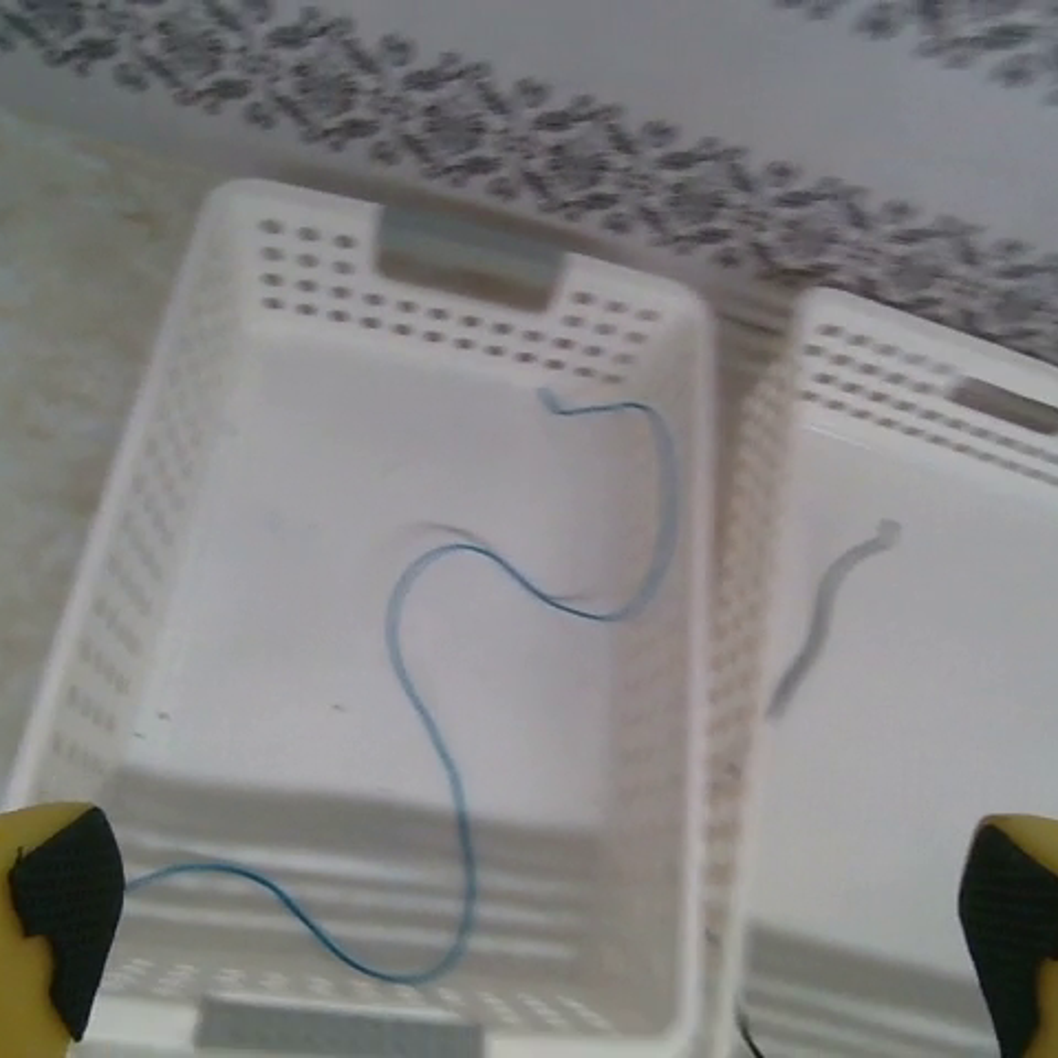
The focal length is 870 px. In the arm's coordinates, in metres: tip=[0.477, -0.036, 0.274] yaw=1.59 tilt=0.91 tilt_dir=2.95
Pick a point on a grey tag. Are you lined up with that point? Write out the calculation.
Grey tag: at (470, 247)
Going straight down, the gripper lands at: (354, 908)
Offset right in the image ≈ 0.018 m
Offset up in the image ≈ 0.249 m
Image right, in the arm's axes = (cos(yaw), sin(yaw)) = (cos(1.59), sin(1.59)) = (-0.019, 1.000)
Image up, in the arm's axes = (-sin(yaw), cos(yaw)) = (-1.000, -0.019)
Move = offset right × image right + offset up × image up = 0.018 × (-0.019, 1.000) + 0.249 × (-1.000, -0.019) = (-0.249, 0.013) m
Target = tip + move = (0.477, -0.036) + (-0.249, 0.013) = (0.228, -0.023) m
Length of the move = √((-0.249)² + 0.013²) = 0.249 m
Lined up (within 0.02 m)? 0.249 ≥ 0.02, so no
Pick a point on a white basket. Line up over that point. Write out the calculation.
White basket: at (117, 618)
Going straight down, the gripper lands at: (354, 908)
Offset right in the image ≈ -0.092 m
Offset up in the image ≈ 0.089 m
Image right, in the arm's axes = (cos(yaw), sin(yaw)) = (cos(1.59), sin(1.59)) = (-0.019, 1.000)
Image up, in the arm's axes = (-sin(yaw), cos(yaw)) = (-1.000, -0.019)
Move = offset right × image right + offset up × image up = -0.092 × (-0.019, 1.000) + 0.089 × (-1.000, -0.019) = (-0.087, -0.094) m
Target = tip + move = (0.477, -0.036) + (-0.087, -0.094) = (0.390, -0.130) m
Length of the move = √((-0.087)² + (-0.094)²) = 0.128 m
Lined up before the move (within 0.02 m)? 0.128 ≥ 0.02, so no
